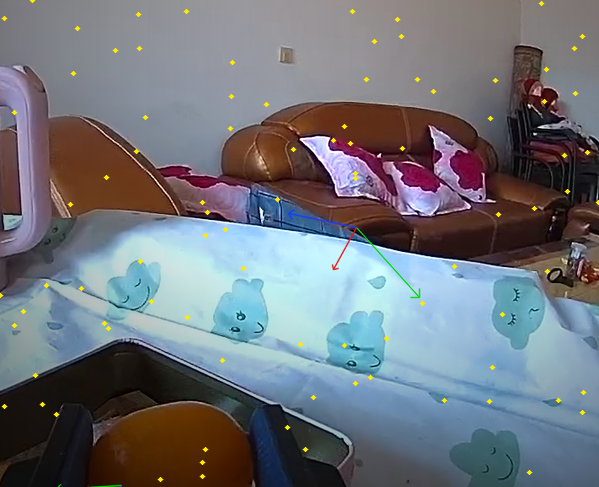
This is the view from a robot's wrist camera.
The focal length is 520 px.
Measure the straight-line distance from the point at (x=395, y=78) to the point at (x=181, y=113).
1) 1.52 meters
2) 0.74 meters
1
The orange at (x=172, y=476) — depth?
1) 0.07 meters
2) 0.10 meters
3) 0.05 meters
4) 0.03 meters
2
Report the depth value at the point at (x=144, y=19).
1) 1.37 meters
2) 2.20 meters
2
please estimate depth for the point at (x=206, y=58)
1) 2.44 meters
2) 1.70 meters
1
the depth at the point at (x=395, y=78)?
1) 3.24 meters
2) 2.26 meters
1
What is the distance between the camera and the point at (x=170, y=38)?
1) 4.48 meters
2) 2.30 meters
2
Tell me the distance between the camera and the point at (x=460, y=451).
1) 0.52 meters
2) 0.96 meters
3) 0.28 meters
3
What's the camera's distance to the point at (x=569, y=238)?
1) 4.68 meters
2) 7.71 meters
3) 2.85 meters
3
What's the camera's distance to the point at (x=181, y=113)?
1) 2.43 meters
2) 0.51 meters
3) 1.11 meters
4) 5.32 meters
1
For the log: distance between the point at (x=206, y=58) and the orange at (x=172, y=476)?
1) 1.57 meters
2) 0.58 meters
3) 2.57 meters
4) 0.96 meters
3
